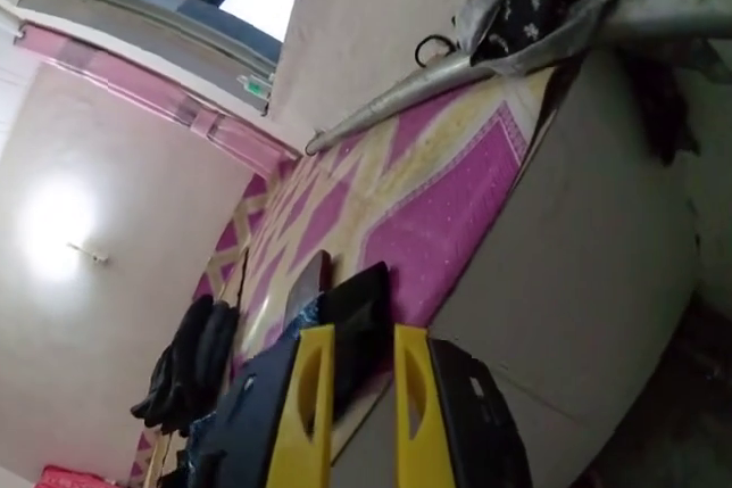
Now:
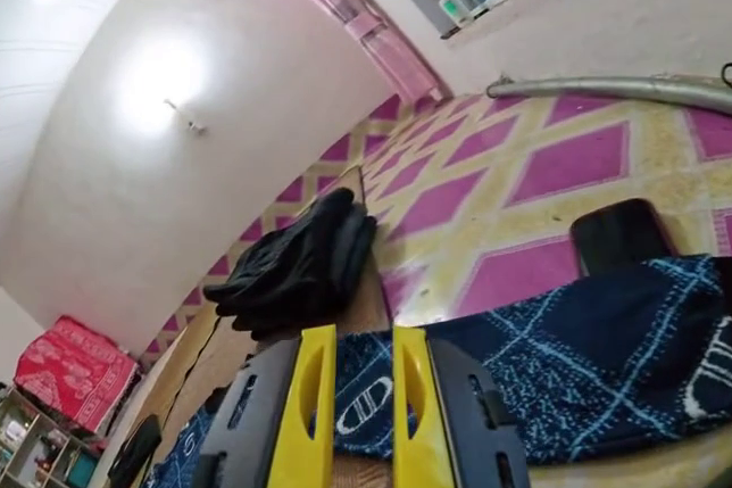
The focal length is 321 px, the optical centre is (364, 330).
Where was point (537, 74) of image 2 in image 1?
[333, 121]
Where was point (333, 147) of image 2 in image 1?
[223, 237]
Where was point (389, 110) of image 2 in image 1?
[258, 187]
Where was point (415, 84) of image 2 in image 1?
[266, 158]
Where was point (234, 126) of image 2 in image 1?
[133, 249]
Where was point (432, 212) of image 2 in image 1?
[260, 293]
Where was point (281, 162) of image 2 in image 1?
[183, 266]
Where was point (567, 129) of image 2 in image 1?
[334, 178]
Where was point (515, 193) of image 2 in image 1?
[292, 263]
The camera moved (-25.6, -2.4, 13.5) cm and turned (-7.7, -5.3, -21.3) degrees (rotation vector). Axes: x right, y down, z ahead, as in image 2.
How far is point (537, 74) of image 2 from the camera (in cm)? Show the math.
In image 1: (333, 121)
Lens distortion: too large to triangulate
Depth by eye ~ 69.3 cm
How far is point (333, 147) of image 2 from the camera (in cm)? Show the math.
In image 1: (223, 237)
Lens distortion: too large to triangulate
Depth by eye ~ 188.9 cm
